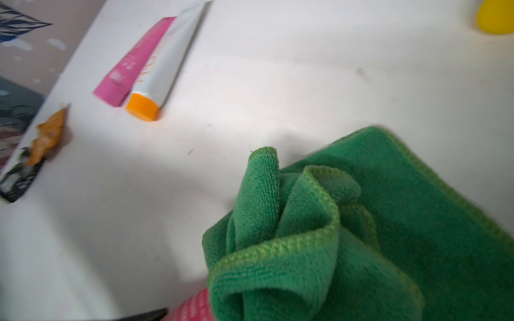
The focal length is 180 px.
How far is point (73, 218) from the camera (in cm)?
20.6
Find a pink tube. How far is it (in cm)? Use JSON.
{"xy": [113, 89], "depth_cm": 22.1}
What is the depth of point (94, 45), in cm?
33.0
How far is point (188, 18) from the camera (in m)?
0.20
